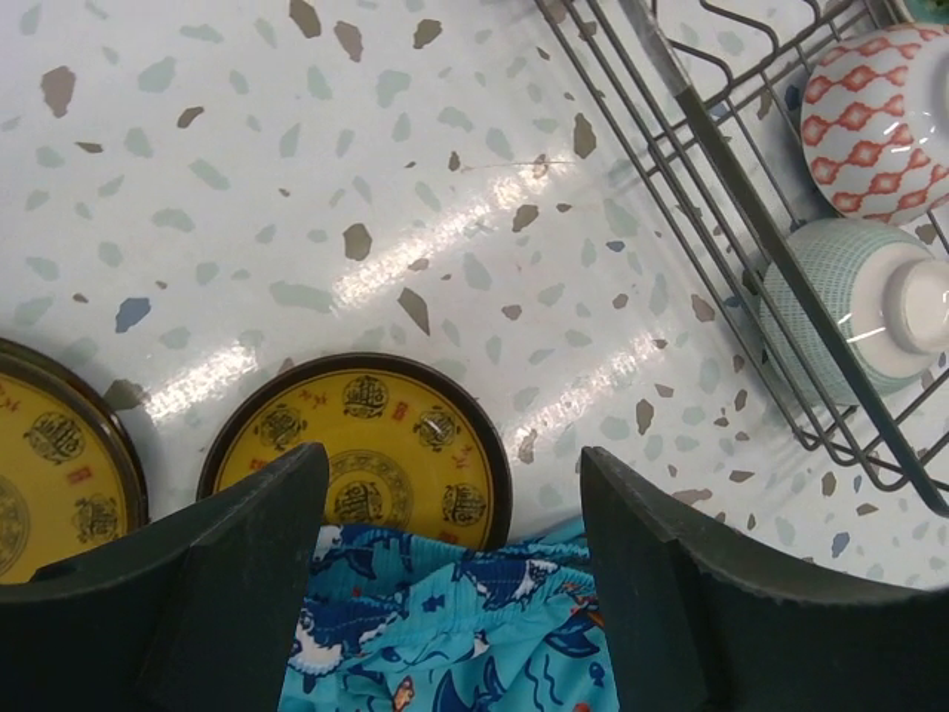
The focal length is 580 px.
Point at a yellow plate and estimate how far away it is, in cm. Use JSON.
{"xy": [412, 448], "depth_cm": 30.1}
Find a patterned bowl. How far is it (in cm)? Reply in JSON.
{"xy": [875, 111], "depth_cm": 30.5}
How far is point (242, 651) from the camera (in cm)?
9.5
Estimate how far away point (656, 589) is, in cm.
8.7
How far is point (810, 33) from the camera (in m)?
0.361
